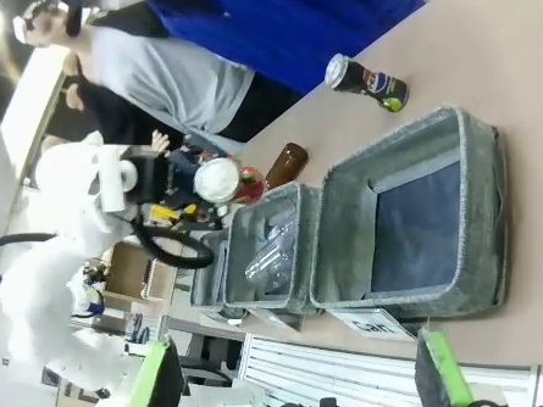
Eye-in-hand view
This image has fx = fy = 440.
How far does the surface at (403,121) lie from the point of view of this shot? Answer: approx. 0.7 m
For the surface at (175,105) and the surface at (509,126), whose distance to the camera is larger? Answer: the surface at (175,105)
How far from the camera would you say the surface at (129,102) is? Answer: approx. 1.4 m
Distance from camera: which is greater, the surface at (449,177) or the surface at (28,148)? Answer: the surface at (28,148)
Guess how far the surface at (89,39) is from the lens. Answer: approx. 1.3 m
